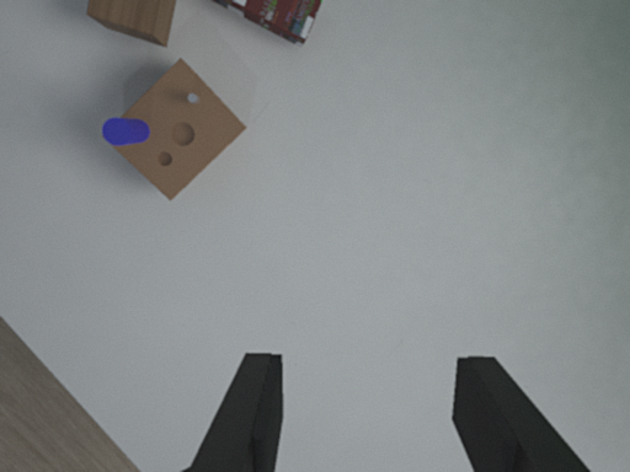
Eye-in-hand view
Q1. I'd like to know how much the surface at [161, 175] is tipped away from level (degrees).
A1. 0

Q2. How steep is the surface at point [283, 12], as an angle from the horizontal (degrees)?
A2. 0

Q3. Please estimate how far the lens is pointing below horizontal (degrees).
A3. 74

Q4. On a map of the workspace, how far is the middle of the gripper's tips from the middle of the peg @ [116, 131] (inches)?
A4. 5

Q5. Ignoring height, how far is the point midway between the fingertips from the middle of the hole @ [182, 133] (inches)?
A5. 3

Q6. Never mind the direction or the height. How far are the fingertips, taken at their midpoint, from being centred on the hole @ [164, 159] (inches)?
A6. 4

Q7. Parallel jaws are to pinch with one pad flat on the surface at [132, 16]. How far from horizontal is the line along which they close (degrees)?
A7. 90

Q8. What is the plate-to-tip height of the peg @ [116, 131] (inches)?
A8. 2

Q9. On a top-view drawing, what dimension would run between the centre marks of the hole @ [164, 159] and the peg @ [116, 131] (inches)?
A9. 1

